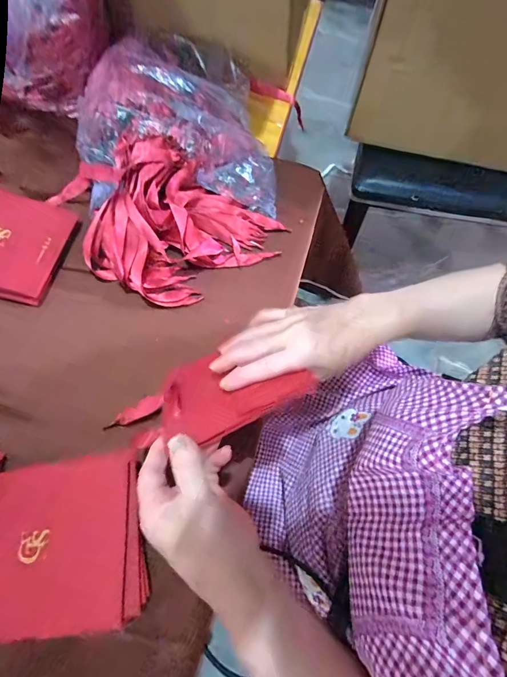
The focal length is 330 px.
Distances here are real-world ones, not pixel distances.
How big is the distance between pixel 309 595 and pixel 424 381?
0.882 ft

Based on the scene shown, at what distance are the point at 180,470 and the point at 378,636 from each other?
17.2 centimetres

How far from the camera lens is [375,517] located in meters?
0.264

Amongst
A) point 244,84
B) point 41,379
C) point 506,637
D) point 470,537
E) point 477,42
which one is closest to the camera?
point 506,637

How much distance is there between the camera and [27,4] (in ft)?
1.548

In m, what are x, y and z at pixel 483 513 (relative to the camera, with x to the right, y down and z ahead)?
(0.144, 0.109, 0.204)

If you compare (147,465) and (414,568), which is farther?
(147,465)

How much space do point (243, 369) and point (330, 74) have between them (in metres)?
1.634

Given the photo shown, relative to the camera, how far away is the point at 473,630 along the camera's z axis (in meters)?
0.169

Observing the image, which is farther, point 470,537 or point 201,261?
point 201,261

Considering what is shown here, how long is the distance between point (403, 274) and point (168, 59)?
81.7 cm

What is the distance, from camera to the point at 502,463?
209 mm

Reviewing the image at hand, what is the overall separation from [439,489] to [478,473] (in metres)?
0.030

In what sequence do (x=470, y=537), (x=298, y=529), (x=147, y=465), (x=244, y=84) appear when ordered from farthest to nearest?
(x=244, y=84) > (x=298, y=529) > (x=147, y=465) > (x=470, y=537)

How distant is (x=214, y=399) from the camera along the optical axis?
301mm

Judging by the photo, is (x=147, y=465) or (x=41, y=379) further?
(x=41, y=379)

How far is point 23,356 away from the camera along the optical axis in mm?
434

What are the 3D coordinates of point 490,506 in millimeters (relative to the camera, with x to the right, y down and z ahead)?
(147, 105, 203)

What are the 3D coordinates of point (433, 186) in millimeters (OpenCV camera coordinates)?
(327, -276, 593)

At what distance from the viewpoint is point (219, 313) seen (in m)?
0.495

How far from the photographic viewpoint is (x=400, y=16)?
1.527 ft

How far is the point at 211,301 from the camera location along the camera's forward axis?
488mm

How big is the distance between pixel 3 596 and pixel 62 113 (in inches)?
28.09
